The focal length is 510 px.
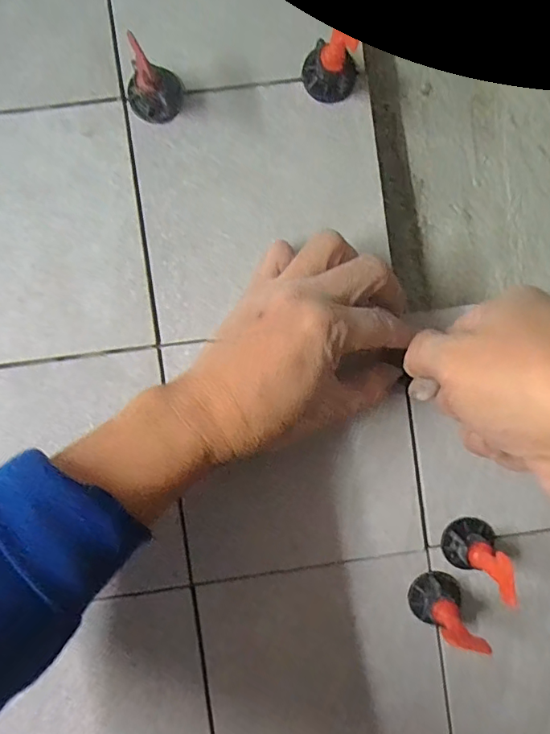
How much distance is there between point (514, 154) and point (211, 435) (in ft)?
0.919

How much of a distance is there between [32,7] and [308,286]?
0.243 metres

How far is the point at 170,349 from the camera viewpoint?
31.8cm

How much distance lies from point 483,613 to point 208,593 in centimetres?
17.7

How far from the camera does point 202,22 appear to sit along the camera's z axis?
313 millimetres

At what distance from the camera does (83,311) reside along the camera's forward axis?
0.317 metres

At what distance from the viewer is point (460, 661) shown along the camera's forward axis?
1.083ft

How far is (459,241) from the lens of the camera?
0.345 m

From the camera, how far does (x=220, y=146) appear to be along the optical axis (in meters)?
0.315

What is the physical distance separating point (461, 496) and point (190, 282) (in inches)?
8.64

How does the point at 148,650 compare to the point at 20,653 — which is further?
the point at 148,650

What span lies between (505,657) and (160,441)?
0.889ft

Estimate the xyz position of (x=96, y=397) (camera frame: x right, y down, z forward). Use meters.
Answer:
(-0.111, 0.019, 0.314)

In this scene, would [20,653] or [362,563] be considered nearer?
[20,653]

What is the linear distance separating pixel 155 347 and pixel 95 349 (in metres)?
0.037

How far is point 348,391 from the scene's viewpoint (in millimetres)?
278

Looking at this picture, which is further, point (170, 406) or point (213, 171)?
point (213, 171)

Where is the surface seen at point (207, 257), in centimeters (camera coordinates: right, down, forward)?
(-4.2, -6.8, 31.5)

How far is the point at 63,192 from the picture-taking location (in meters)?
0.316

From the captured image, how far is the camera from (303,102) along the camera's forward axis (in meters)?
0.316

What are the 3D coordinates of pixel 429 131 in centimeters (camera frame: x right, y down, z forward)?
(10.4, -15.9, 34.3)
